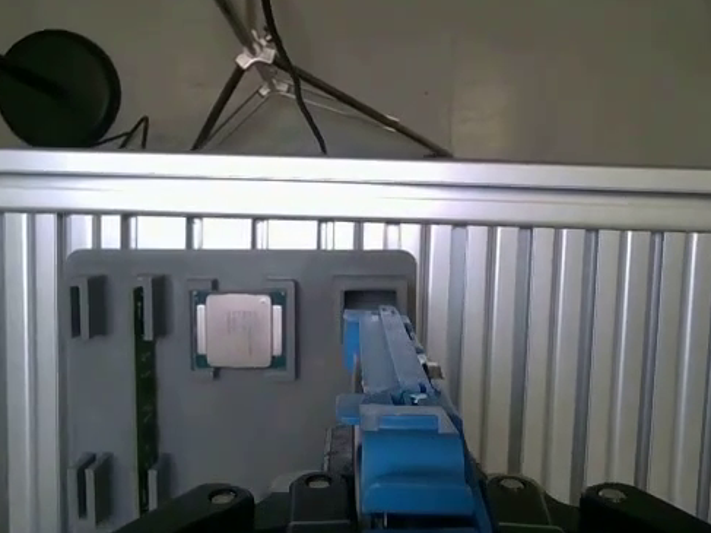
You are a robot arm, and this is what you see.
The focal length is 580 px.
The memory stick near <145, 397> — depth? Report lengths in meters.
Its depth is about 0.332 meters.
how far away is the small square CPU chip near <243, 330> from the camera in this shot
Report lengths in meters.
That's 0.328 meters.
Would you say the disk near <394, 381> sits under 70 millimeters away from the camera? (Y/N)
N.
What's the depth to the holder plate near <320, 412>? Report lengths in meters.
About 0.340 meters.
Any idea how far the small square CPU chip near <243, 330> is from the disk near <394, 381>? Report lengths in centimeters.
Just about 19.0 centimeters.
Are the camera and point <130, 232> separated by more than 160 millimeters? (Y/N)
Y.
